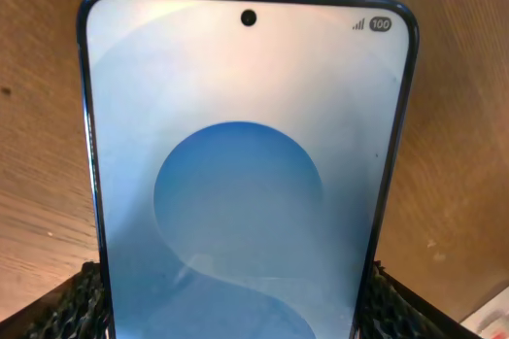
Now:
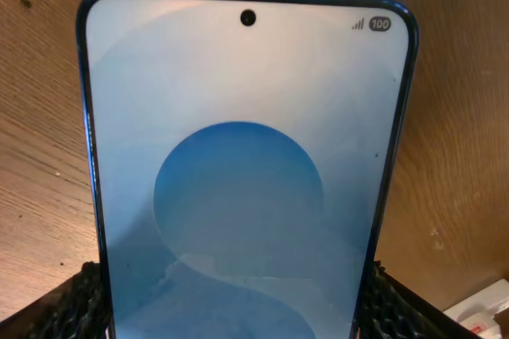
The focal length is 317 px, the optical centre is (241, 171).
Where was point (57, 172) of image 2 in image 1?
[50, 232]
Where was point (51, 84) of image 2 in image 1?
[36, 156]
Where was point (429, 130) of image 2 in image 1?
[403, 148]
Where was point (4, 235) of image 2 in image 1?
[4, 298]
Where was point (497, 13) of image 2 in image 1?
[441, 37]
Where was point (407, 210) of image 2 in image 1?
[398, 225]
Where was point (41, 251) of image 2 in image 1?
hidden
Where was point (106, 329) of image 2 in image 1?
on the gripper
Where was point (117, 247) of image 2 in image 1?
moved
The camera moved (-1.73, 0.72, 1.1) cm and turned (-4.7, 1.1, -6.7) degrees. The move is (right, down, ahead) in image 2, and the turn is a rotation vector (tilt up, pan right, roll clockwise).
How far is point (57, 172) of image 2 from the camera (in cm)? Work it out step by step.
Match in image 1: (50, 232)
Lens distortion: small
Without the rotation = (50, 232) rotated by (4.7, -1.1, 6.7) degrees = (39, 183)
Disparity in x = 39 - 57 = -18 px
Pixels from centre = 39 - 241 = -202 px
Depth = (focal length * move right - pixels from centre * move ahead) / disparity = (317 * (-1.73) - (-202) * 1.1) / (-18) = (-548.41 - (-222.2)) / (-18) = -326.21 / (-18) = 18.1 cm
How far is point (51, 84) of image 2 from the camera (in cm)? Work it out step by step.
Match in image 1: (36, 156)
Lens distortion: small
Without the rotation = (36, 156) rotated by (4.7, -1.1, 6.7) degrees = (30, 105)
Disparity in x = 30 - 51 = -21 px
Pixels from centre = 30 - 241 = -211 px
Depth = (focal length * move right - pixels from centre * move ahead) / disparity = (317 * (-1.73) - (-211) * 1.1) / (-21) = (-548.41 - (-232.1)) / (-21) = -316.31 / (-21) = 15.1 cm
